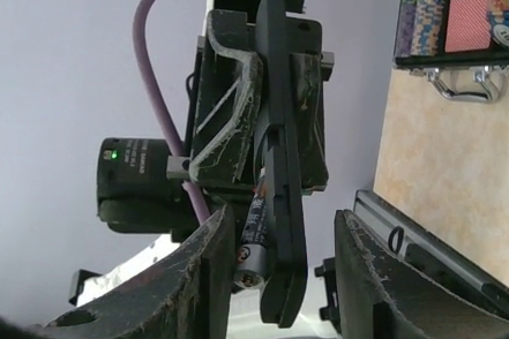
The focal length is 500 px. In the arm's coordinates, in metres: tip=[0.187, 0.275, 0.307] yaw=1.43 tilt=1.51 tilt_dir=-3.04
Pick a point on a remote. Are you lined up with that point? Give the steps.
Remote: at (284, 204)
Spot straight below the gripper: (284, 218)
Gap right in the image ≈ 0.002 m
Gap up in the image ≈ 0.003 m
Image right, in the arm's axes = (cos(yaw), sin(yaw)) = (cos(1.43), sin(1.43)) = (0.140, 0.990)
Image up, in the arm's axes = (-sin(yaw), cos(yaw)) = (-0.990, 0.140)
Move = gap right * image right + gap up * image up = 0.002 * (0.140, 0.990) + 0.003 * (-0.990, 0.140) = (-0.003, 0.002) m
Target = tip + move = (0.187, 0.275) + (-0.003, 0.002) = (0.184, 0.277) m
Distance to move = sqrt((-0.003)^2 + 0.002^2) = 0.004 m
Lined up (within 0.02 m)? 0.004 < 0.02, so yes
